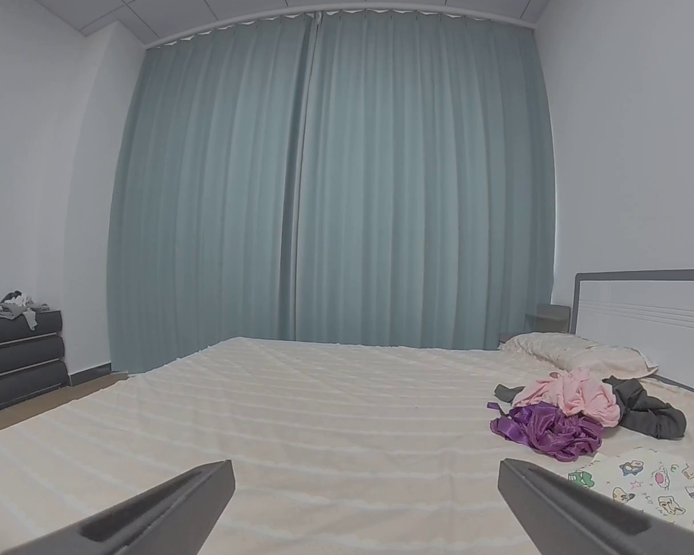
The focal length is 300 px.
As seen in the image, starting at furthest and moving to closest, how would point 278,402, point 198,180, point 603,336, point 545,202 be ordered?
1. point 198,180
2. point 545,202
3. point 603,336
4. point 278,402

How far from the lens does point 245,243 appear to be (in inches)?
74.78

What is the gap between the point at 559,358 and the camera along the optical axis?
38.94 inches

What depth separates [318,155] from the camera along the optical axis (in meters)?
1.889

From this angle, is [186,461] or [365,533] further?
[186,461]

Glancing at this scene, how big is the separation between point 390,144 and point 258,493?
194.3 cm

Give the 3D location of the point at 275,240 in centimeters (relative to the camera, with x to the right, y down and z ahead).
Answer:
(-45.7, -24.1, 188.1)

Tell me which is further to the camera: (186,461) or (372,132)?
(372,132)

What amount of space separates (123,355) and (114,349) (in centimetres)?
10.4

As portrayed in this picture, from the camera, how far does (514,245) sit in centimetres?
177.7

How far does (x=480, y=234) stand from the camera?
176.3cm

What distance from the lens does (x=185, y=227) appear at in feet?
6.405

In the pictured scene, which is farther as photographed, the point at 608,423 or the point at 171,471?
the point at 608,423

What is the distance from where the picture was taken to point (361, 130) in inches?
73.63

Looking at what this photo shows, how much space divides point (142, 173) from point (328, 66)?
1.597 m

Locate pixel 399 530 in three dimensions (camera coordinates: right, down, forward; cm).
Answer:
(6.4, 32.0, 29.0)

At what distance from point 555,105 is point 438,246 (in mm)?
1381

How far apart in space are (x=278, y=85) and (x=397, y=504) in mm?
2416

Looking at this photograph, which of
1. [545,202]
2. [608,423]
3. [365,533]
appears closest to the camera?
[365,533]

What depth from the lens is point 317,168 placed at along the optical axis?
1884 millimetres

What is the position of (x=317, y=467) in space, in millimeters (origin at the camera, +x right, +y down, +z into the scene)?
(-54, 321, 439)

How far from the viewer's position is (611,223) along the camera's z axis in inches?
46.74

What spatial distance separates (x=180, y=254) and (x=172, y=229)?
0.646 ft
